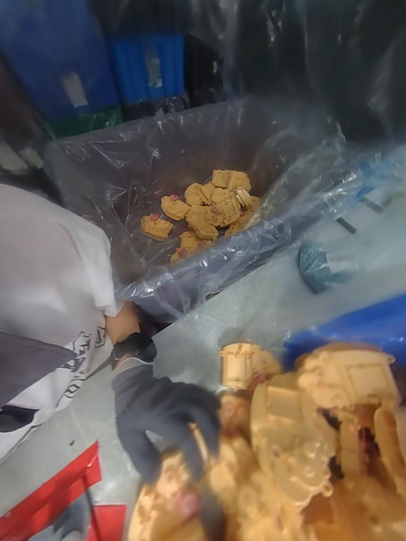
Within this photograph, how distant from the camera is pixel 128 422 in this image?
0.668 ft

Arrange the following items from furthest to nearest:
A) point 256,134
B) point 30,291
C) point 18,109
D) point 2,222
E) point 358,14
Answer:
point 18,109 > point 256,134 > point 358,14 > point 30,291 > point 2,222

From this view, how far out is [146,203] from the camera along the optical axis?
580 mm

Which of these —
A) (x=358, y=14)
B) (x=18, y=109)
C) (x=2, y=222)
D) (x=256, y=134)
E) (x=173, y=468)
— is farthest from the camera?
(x=18, y=109)

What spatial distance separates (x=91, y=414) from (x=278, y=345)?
33.3 cm

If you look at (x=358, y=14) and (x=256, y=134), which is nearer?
(x=358, y=14)

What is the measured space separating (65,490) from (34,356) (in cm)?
23.9

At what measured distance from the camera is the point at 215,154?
592mm

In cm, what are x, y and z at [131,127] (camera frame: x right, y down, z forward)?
(-17.4, -34.7, 44.1)

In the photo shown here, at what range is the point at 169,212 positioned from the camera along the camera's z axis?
585mm

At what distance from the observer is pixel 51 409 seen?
231 millimetres

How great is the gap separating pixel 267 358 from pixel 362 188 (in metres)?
0.457

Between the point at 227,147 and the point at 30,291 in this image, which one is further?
the point at 227,147

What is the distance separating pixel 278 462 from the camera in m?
0.176

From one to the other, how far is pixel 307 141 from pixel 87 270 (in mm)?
538

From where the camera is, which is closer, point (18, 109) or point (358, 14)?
point (358, 14)

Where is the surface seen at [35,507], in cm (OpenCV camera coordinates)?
(-21.5, 30.7, 22.9)

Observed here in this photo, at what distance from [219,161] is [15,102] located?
3.302 feet

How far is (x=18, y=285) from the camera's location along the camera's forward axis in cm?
13.7

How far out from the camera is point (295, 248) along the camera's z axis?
431mm

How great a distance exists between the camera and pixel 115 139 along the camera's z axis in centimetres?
42.3

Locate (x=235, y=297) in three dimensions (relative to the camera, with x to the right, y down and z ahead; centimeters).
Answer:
(7.2, 6.0, 38.4)

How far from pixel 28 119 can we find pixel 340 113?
1.271 m
